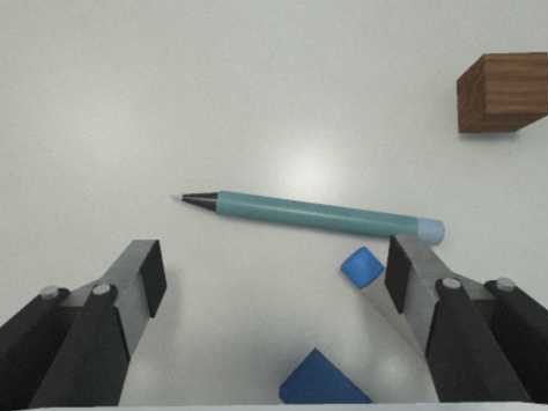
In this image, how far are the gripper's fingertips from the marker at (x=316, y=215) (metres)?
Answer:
0.047 m.
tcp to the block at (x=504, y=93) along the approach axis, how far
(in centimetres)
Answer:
5.2 cm.
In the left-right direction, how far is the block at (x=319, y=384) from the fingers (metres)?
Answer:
Right 0.021 m.
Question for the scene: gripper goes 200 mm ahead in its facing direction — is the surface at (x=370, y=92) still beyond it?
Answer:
No.
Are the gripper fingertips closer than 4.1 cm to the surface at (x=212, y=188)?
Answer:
No.
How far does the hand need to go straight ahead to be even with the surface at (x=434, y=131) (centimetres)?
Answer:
7.3 cm.
